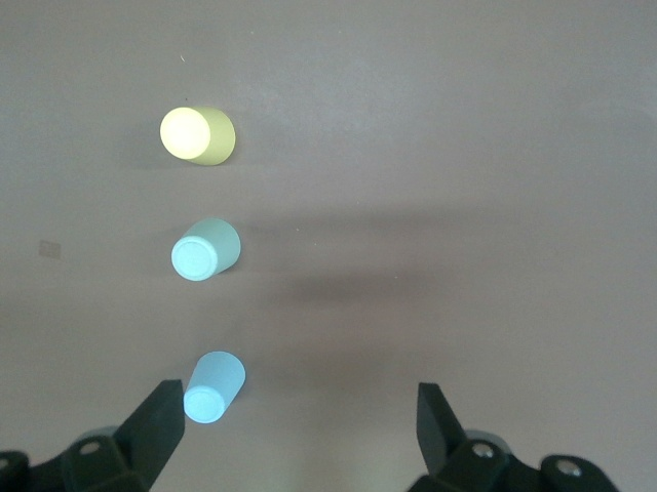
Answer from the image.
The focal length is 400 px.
farther object (the point at (148, 413) | the point at (143, 242)): the point at (143, 242)
closer: the point at (439, 154) or the point at (282, 464): the point at (439, 154)
lens-to-point at (123, 73) distance: 50.9 centimetres
